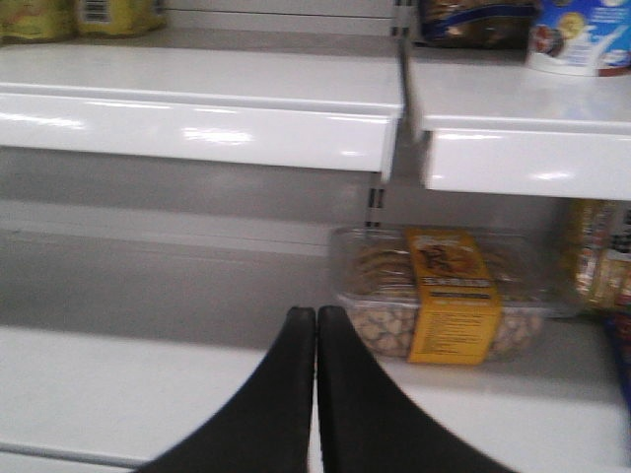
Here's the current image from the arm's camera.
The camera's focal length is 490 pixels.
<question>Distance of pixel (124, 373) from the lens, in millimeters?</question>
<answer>489 millimeters</answer>
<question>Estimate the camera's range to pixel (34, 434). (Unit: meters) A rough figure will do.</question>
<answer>0.42 meters</answer>
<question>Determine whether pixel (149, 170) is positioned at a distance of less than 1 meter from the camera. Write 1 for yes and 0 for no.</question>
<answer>1</answer>
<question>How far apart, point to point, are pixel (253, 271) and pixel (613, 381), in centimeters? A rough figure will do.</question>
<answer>43 centimeters</answer>
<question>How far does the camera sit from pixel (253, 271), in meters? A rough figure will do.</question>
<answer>0.66 meters</answer>
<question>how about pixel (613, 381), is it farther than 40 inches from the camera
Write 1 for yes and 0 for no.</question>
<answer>0</answer>
